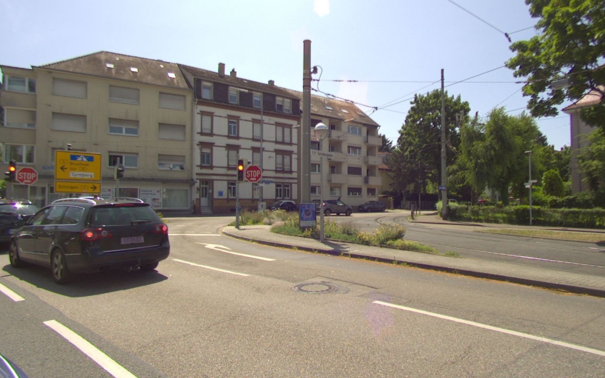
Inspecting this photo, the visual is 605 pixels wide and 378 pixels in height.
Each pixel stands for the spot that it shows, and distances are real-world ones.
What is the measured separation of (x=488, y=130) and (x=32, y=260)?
1367 inches

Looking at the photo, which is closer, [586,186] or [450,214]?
[450,214]

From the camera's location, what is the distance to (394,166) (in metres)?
62.9

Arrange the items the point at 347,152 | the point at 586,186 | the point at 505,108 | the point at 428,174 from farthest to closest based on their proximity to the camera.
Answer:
the point at 428,174
the point at 347,152
the point at 586,186
the point at 505,108

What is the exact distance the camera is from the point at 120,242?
22.3 ft

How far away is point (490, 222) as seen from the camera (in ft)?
84.4

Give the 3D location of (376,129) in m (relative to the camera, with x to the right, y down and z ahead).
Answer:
(10.67, -8.35, 54.60)

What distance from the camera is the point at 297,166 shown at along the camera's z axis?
46527 millimetres

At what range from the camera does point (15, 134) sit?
33.1 meters

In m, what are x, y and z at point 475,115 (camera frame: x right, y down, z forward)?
(13.82, -5.69, 29.89)

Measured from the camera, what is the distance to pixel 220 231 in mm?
18783

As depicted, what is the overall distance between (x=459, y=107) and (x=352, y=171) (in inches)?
683

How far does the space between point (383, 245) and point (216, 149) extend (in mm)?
32101

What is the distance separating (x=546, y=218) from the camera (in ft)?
75.4

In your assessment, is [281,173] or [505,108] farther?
[281,173]

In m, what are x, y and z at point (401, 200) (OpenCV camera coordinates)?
(17.08, 1.90, 64.69)

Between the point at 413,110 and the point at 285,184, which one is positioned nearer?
the point at 413,110

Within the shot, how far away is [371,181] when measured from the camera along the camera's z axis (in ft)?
172

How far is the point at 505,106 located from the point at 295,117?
24.7m

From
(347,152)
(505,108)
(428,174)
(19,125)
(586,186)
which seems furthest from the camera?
(428,174)

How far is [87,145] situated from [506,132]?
34989mm

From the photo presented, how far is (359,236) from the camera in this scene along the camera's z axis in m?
12.3

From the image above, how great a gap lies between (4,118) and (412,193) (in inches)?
2370
